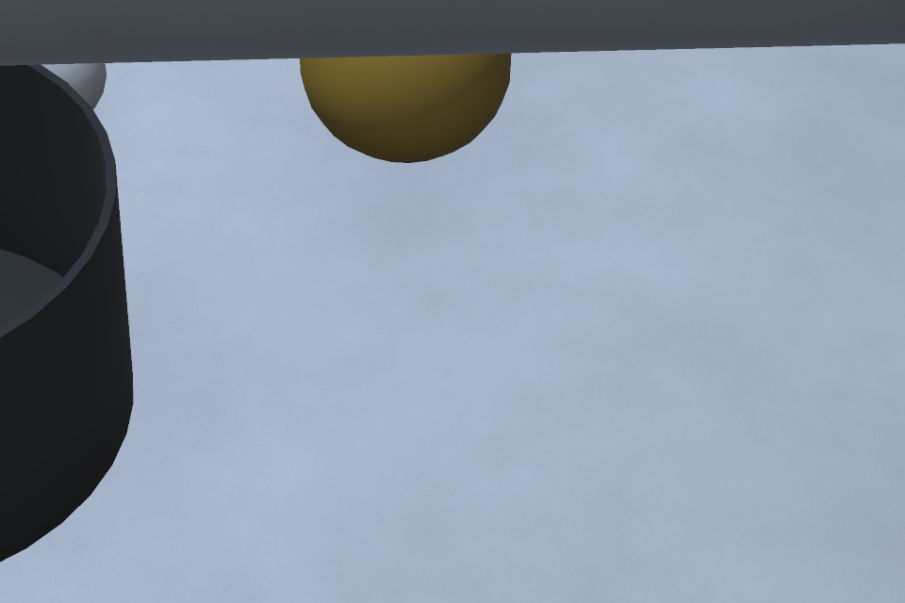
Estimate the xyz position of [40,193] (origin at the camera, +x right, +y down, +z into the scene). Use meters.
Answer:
(-0.143, -0.038, 0.760)

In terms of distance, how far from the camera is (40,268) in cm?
78.4

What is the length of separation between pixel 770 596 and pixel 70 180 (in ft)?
0.89

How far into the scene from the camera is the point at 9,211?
776 mm

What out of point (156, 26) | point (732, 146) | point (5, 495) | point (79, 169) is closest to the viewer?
point (156, 26)

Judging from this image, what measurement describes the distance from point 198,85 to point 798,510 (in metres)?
0.30

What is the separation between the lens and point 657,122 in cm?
85.6

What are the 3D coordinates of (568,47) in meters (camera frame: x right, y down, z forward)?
(0.020, -0.045, 0.385)

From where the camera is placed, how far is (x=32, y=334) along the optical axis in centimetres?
64.1

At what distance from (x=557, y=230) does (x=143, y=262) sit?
152 millimetres

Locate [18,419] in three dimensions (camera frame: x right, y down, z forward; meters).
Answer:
(-0.131, 0.036, 0.658)

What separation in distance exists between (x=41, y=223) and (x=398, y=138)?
0.13m

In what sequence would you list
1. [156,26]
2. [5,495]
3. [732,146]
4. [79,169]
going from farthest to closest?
[732,146] > [79,169] > [5,495] > [156,26]

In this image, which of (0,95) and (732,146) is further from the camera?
(732,146)

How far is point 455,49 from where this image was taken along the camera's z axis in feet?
1.24

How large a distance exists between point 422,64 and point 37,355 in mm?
203

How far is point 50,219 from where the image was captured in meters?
0.77

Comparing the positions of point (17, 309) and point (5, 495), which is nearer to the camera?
point (5, 495)

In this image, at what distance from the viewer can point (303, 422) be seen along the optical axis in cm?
73.8

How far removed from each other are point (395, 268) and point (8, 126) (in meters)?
0.15

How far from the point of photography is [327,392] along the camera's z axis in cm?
74.8

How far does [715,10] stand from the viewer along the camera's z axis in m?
0.37
